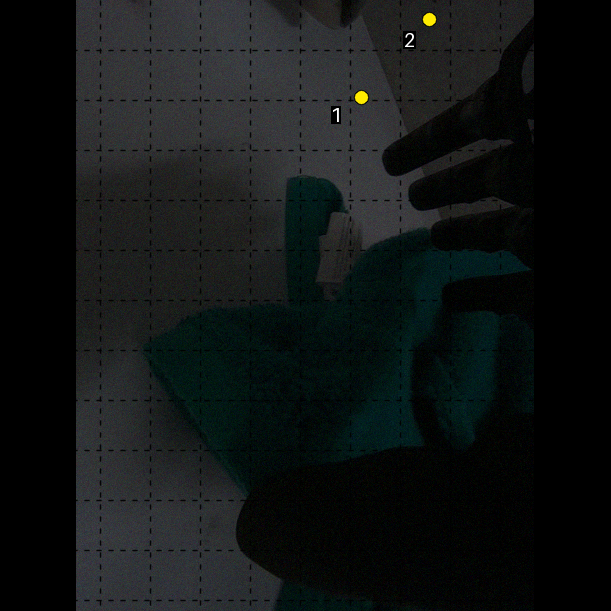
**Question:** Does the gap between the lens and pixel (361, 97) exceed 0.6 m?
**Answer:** no

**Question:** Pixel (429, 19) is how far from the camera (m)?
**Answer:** 0.561

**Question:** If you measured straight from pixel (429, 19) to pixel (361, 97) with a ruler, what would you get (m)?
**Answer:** 0.248

